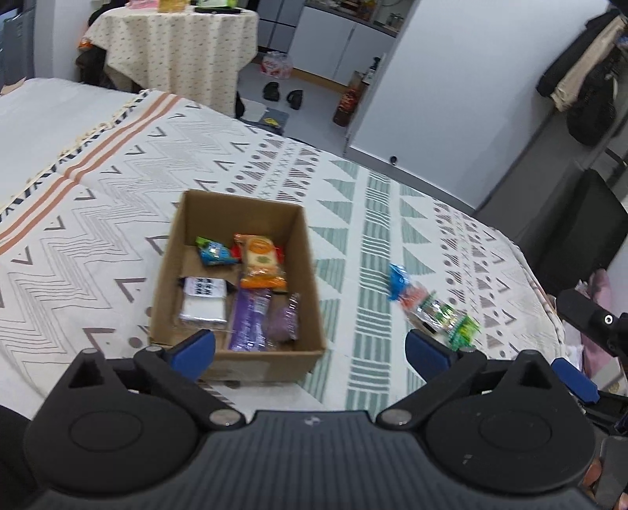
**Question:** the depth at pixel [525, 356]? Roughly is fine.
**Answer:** It's 75 millimetres away.

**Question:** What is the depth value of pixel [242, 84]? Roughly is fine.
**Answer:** That's 1865 millimetres.

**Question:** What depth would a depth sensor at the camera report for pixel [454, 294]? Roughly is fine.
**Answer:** Estimated at 500 millimetres.

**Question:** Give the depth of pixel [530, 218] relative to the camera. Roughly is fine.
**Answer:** Maybe 1122 millimetres.

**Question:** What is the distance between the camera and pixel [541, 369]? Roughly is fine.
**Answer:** That's 67 millimetres.

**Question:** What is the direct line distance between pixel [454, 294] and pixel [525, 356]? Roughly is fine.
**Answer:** I get 470 millimetres.

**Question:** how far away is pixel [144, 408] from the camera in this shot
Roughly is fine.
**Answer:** It's about 56 millimetres away.

